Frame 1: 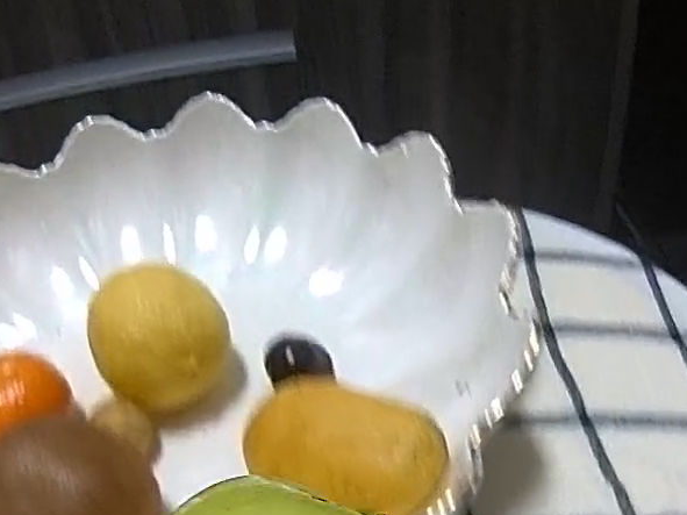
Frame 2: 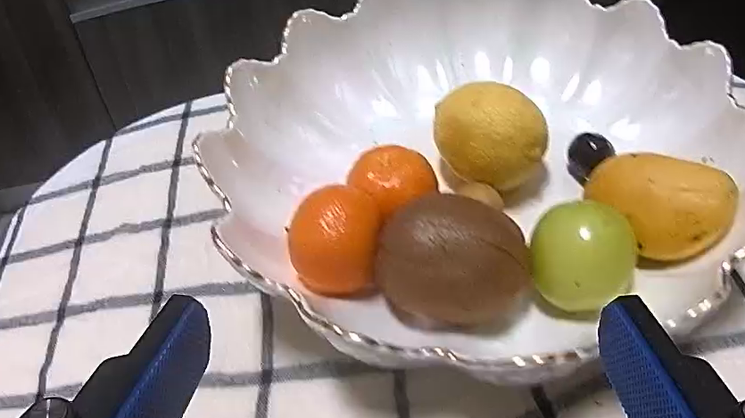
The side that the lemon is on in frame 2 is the right.
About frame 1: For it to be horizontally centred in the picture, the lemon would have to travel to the right.
